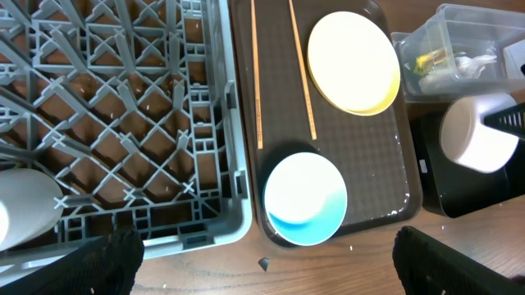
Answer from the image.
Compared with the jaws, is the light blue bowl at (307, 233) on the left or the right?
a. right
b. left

a

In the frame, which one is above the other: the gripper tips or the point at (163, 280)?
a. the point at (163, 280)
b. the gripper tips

b

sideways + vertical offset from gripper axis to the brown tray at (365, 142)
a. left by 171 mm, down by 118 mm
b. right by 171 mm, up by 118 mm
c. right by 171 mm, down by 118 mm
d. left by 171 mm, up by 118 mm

c

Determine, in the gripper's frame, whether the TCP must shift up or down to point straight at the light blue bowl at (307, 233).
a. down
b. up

a

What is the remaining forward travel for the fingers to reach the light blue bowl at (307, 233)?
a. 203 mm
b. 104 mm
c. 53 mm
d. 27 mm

a

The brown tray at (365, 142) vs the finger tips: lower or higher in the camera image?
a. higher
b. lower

a

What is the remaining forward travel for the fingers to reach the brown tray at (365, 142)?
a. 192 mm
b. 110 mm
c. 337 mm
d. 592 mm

c

